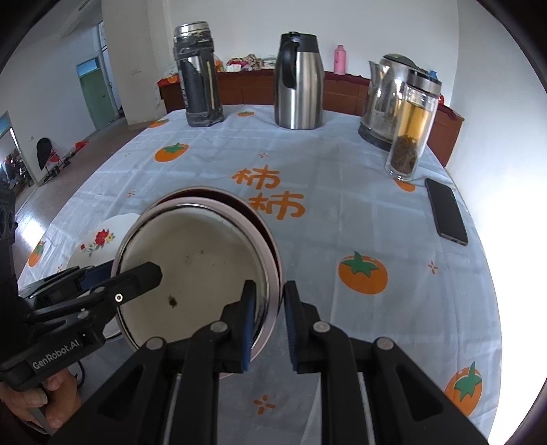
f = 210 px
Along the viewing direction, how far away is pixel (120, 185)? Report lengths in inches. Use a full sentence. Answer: The distance from the camera to pixel (120, 185) is 15.0 inches.
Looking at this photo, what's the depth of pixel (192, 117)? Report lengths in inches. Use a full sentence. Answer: Looking through the camera, pixel (192, 117) is about 20.4 inches away.
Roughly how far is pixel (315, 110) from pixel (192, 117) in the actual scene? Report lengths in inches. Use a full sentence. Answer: A string stretched from pixel (315, 110) to pixel (192, 117) would measure 13.7 inches.
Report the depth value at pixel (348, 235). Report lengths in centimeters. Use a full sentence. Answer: Pixel (348, 235) lies at roughly 26.4 centimeters from the camera.
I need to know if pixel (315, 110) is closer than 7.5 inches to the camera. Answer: No.
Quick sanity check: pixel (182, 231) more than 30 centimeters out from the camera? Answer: No.
